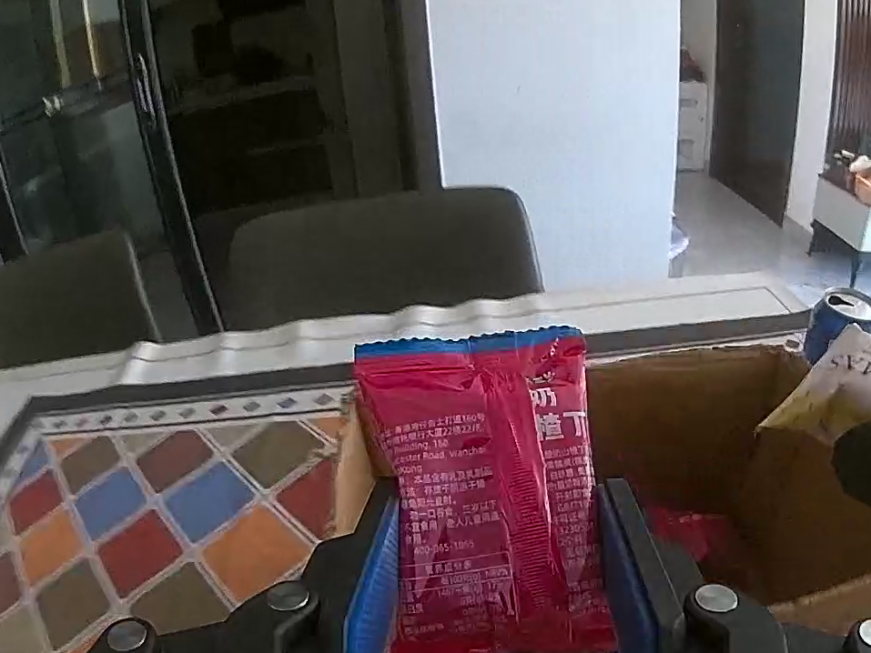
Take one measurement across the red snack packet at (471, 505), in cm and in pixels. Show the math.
Actual size ~ 3.8 cm
Opposite edges: (400, 513), (593, 493)
Apparent size = sqrt((593 - 400)**2 + (513 - 493)**2) = 194 px
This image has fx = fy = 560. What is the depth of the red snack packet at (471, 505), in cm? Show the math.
Depth = focal length * actual size / apparent size = 560 * 3.8 / 194 = 11.0 cm
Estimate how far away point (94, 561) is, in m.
0.333
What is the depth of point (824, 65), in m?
1.933
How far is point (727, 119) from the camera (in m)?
3.031
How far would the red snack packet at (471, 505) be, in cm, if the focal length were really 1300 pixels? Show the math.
Depth = focal length * actual size / apparent size = 1300 * 3.8 / 194 = 25.5 cm
